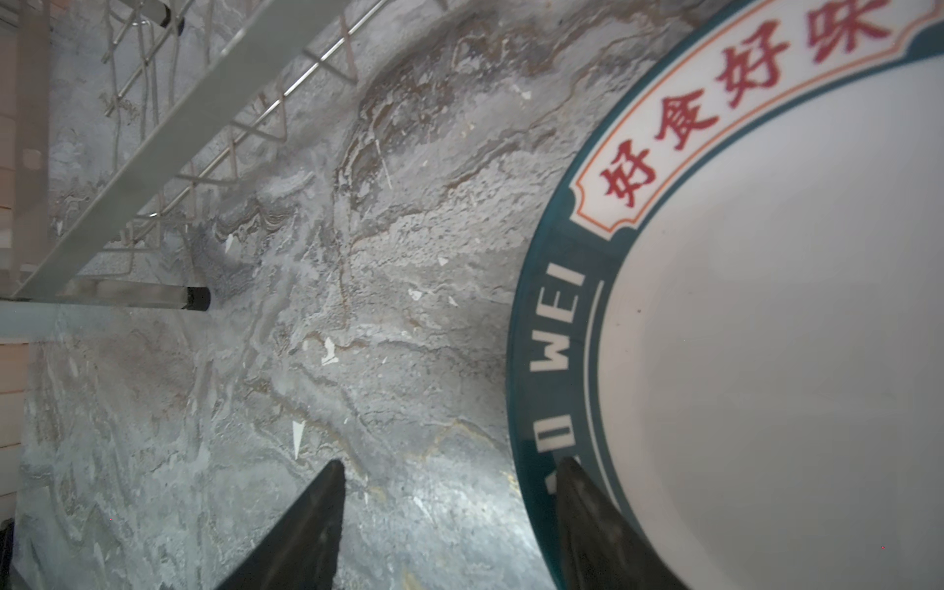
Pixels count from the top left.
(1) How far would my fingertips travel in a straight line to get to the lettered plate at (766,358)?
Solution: ~3.6 inches
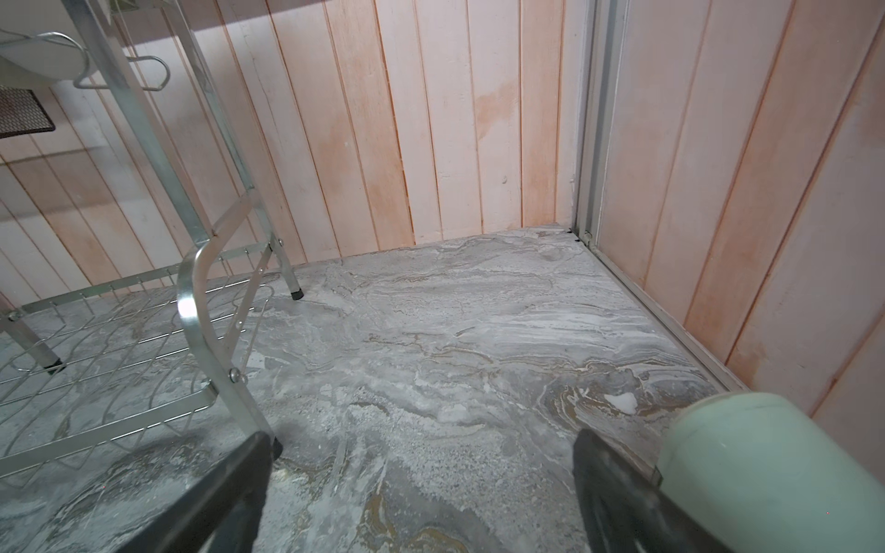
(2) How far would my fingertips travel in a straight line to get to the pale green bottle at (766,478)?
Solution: ~5.2 inches
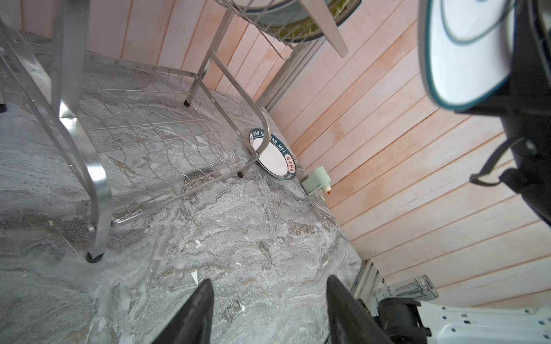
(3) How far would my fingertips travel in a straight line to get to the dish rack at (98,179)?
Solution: ~6.4 inches
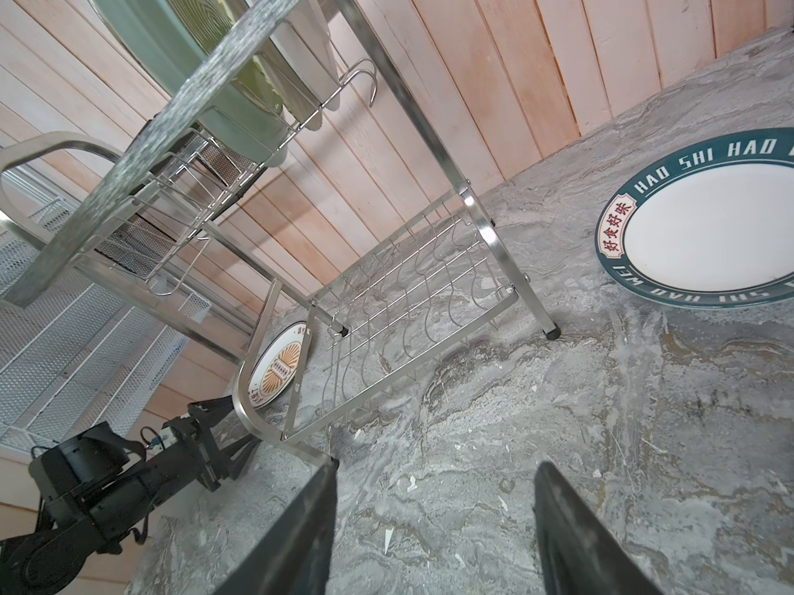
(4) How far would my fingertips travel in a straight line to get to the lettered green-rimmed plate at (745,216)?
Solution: ~14.3 inches
